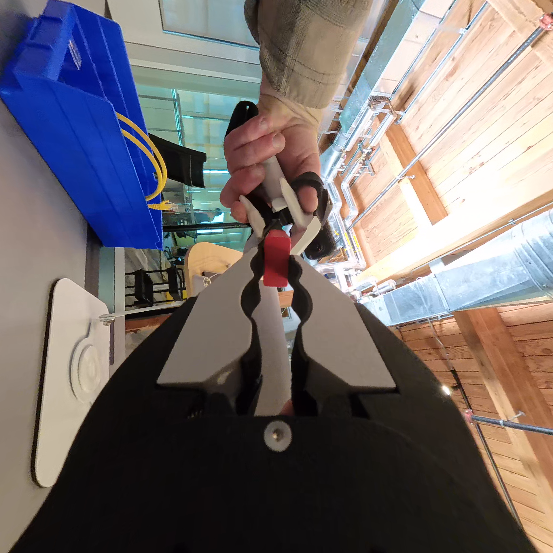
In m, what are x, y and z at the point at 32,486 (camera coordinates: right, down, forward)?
(-0.228, 0.196, 0.217)

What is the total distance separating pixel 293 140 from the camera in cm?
23.6

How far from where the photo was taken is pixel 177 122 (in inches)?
180.77

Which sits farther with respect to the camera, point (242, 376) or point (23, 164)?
point (23, 164)

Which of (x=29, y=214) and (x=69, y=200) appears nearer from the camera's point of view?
(x=29, y=214)

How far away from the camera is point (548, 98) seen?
1701 mm

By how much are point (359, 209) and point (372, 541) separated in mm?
4153

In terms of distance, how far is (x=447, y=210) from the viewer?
249.4 centimetres

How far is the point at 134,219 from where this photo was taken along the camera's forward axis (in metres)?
0.400

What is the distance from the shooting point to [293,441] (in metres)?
0.049

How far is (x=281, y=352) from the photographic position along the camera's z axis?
568 mm

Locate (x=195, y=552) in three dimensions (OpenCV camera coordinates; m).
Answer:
(-0.013, 0.043, 0.036)

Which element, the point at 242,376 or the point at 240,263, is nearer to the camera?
the point at 242,376

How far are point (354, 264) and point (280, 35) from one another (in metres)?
3.106

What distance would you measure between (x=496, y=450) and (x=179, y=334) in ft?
11.701

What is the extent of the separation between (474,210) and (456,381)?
1.901 m

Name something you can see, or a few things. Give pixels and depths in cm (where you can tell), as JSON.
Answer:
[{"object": "yellow cable", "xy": [159, 170]}, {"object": "white board", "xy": [71, 374], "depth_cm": 28.5}]

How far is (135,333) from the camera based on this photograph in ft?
9.888
